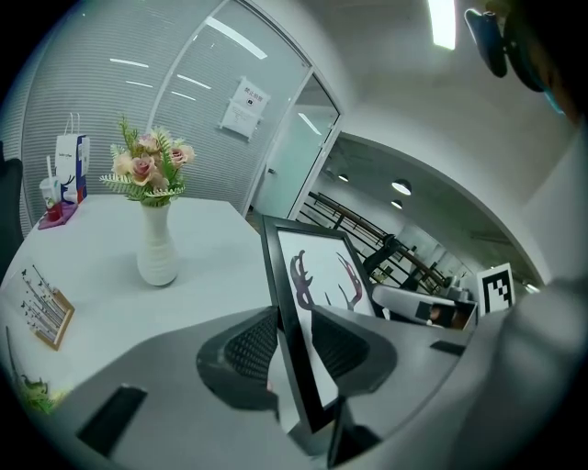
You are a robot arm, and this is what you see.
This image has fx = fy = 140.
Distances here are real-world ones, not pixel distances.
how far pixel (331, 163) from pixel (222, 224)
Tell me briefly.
Going straight from pixel (331, 163) to pixel (222, 224) covers 5632 millimeters.
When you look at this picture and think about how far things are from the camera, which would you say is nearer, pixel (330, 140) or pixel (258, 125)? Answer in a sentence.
In the comparison between pixel (330, 140) and pixel (258, 125), the closer to the camera is pixel (258, 125).
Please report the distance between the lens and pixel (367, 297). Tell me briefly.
Pixel (367, 297) lies at roughly 150 millimeters from the camera.
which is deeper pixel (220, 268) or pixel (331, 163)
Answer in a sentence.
Depth comparison of pixel (220, 268) and pixel (331, 163): the farther is pixel (331, 163).
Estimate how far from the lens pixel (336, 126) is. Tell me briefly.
Pixel (336, 126) is at a depth of 1767 millimeters.
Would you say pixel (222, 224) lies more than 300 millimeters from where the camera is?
yes
